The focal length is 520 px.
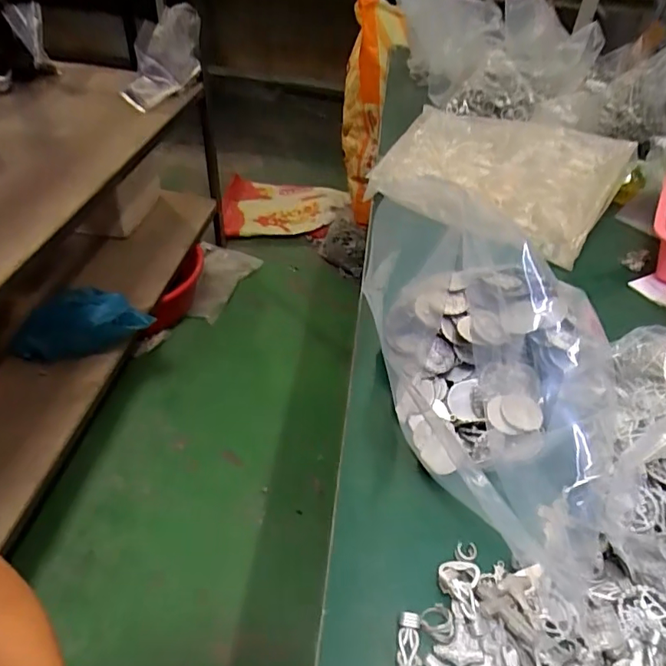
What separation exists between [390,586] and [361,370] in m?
0.218

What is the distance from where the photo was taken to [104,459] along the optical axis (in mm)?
1298

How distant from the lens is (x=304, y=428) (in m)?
1.304

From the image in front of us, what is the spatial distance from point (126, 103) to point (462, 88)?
0.841 m

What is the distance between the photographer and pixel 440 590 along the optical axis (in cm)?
38.3

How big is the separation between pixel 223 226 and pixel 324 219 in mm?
353

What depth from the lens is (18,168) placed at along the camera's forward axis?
41.47 inches

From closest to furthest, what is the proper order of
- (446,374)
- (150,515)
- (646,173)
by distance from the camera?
(446,374) < (646,173) < (150,515)

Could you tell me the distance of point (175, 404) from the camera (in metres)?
1.388

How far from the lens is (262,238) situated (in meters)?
1.847

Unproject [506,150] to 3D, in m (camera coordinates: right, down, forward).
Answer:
(0.265, -0.280, 0.796)

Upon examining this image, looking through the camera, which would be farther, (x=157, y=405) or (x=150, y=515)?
(x=157, y=405)

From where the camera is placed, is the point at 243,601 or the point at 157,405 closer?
the point at 243,601

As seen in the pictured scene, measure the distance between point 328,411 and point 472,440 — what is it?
34.58 inches

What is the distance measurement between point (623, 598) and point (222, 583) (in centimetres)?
90.8

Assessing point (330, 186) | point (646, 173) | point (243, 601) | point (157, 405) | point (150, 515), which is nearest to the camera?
point (646, 173)

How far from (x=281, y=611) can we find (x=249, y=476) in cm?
30.6

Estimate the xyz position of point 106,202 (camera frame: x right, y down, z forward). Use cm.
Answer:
(-58.3, -33.4, 133.3)

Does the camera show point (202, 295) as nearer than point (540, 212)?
No

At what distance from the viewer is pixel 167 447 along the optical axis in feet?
4.214

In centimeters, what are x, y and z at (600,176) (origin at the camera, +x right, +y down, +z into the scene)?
(37.7, -22.0, 73.1)

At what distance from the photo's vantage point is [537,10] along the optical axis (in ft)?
3.119

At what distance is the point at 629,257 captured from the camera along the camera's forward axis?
28.71 inches
